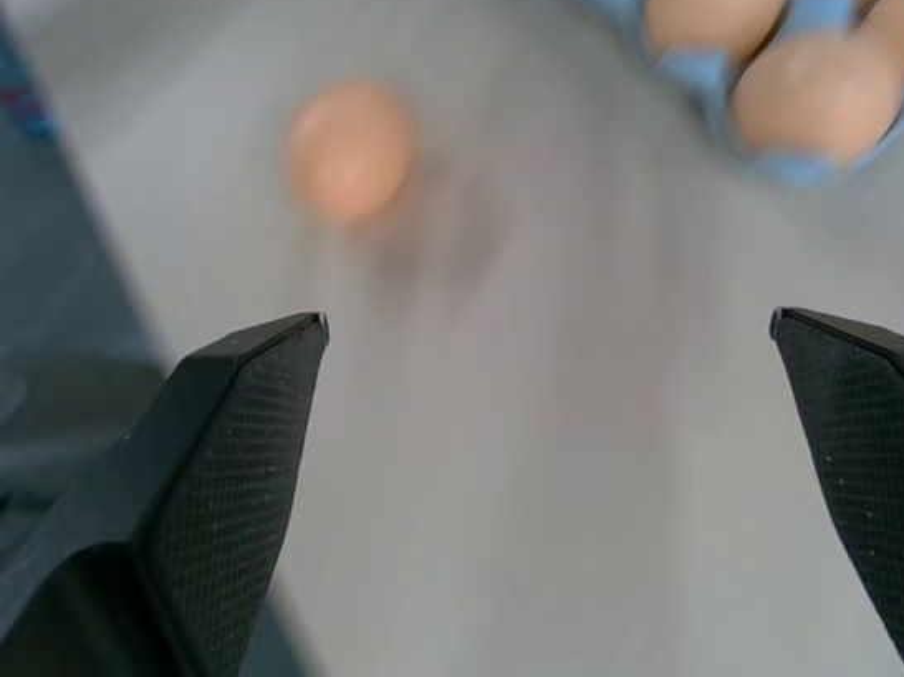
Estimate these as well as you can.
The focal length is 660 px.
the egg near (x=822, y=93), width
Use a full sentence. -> The breadth of the egg near (x=822, y=93) is about 1.7 inches.
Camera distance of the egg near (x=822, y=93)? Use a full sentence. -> The camera sees the egg near (x=822, y=93) at a depth of 6.9 inches.
